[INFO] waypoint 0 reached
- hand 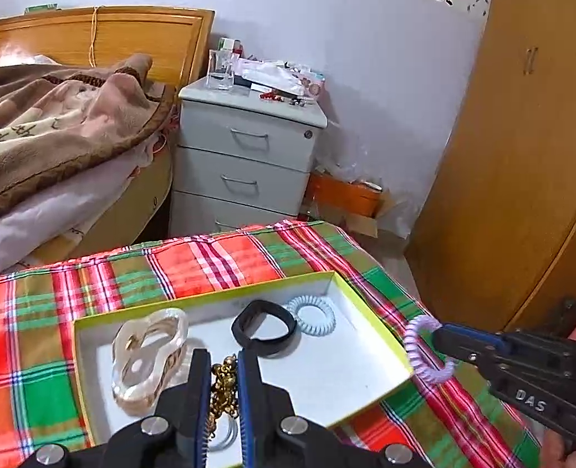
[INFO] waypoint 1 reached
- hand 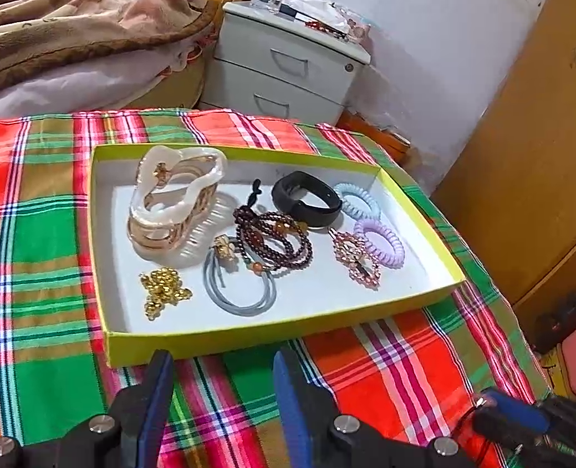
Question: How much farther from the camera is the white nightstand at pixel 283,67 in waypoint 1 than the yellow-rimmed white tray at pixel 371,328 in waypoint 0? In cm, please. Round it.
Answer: 50

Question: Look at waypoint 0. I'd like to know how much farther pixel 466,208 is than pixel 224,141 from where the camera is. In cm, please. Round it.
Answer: 23

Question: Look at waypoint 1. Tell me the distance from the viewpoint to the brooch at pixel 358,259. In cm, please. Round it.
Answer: 27

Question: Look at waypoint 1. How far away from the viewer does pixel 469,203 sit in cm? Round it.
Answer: 117

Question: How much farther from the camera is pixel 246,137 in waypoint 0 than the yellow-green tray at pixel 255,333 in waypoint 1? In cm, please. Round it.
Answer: 75

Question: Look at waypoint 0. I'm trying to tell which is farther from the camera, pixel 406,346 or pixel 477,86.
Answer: pixel 477,86

